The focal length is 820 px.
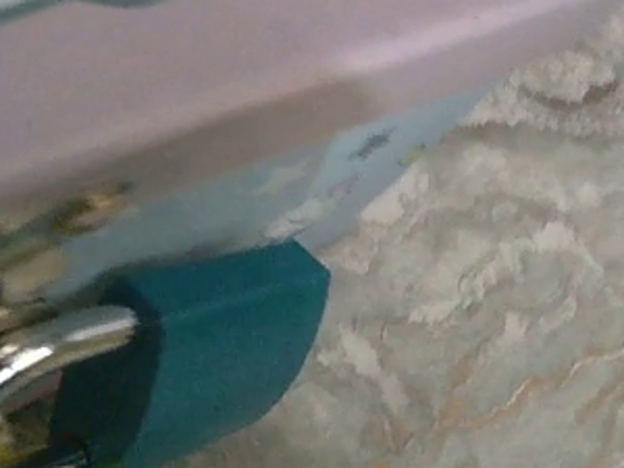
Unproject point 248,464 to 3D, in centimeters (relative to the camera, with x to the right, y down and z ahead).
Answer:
(-0.9, 3.3, 12.1)

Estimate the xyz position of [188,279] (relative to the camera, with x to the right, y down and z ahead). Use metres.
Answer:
(-0.011, 0.004, 0.073)

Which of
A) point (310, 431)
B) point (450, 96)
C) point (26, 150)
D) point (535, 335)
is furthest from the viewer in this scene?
point (535, 335)

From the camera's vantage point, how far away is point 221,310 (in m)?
0.074

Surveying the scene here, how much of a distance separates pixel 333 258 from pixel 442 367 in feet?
0.089

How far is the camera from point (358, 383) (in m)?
0.136

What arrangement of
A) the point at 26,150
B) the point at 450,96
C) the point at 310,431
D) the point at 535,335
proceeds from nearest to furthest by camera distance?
the point at 26,150 → the point at 450,96 → the point at 310,431 → the point at 535,335

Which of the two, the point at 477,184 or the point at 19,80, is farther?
the point at 477,184

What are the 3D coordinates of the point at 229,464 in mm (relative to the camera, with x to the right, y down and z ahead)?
(-12, 33, 120)

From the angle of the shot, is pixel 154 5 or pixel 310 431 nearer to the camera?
pixel 154 5

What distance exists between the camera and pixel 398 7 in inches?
2.38

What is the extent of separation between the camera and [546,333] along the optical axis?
0.525 ft

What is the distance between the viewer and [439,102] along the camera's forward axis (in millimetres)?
77

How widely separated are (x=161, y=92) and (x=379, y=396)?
0.097m

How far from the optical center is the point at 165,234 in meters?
0.065

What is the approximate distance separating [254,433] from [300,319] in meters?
0.044

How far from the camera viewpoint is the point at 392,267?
0.491 feet

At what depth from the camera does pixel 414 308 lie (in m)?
0.148

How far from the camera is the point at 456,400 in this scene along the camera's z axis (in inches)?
5.64

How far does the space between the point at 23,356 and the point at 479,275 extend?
111mm

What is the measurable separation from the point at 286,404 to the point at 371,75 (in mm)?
78

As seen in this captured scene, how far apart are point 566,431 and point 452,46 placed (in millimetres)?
107
